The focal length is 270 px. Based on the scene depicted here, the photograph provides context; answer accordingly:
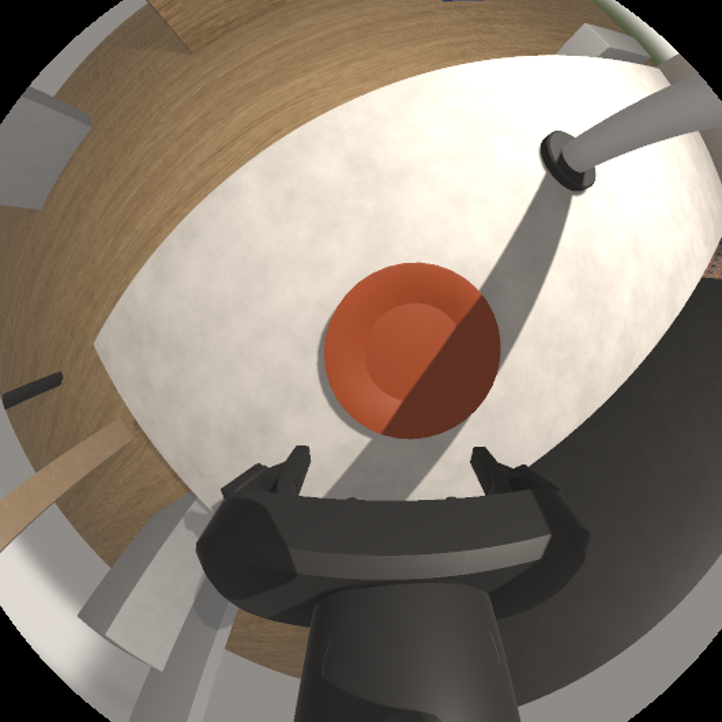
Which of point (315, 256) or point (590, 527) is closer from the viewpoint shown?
point (315, 256)

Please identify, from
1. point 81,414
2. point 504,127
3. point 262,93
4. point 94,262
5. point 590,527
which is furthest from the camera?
point 81,414

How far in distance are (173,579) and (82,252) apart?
5.954 feet

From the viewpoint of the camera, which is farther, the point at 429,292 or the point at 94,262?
the point at 94,262

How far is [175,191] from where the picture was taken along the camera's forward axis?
908mm

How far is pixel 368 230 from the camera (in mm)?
265

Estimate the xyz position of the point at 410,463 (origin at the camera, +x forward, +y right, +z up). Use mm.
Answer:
(324, 62, -129)

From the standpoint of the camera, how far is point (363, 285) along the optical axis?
0.859 feet

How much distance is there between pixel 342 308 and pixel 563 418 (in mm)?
337

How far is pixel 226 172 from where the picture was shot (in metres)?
0.898

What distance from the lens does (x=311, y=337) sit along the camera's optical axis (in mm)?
291

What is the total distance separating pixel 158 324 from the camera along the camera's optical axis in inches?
11.38

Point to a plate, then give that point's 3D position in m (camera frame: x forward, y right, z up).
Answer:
[412, 350], at (0.288, 0.054, 0.011)

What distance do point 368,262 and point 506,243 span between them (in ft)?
0.527

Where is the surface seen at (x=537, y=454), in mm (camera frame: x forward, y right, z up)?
(322, 254, -134)

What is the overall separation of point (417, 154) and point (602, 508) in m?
0.698

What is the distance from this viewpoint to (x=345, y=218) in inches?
10.31

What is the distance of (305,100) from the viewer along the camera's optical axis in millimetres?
813
